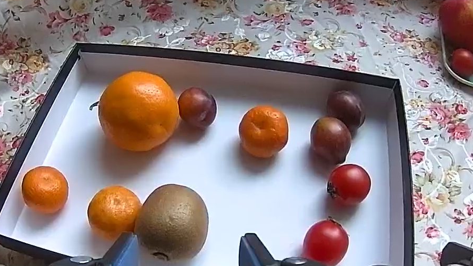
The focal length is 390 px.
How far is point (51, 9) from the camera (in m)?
0.391
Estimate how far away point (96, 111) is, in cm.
37.1
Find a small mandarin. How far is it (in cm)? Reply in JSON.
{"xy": [44, 190], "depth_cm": 29.5}
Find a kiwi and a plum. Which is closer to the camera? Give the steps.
Kiwi: pixel (173, 221), depth ≈ 25.9 cm
Plum: pixel (196, 106), depth ≈ 32.7 cm
Comparison: 25.9 < 32.7
Closer: kiwi
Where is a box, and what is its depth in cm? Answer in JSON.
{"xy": [400, 175], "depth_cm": 27.7}
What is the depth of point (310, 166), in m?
0.317
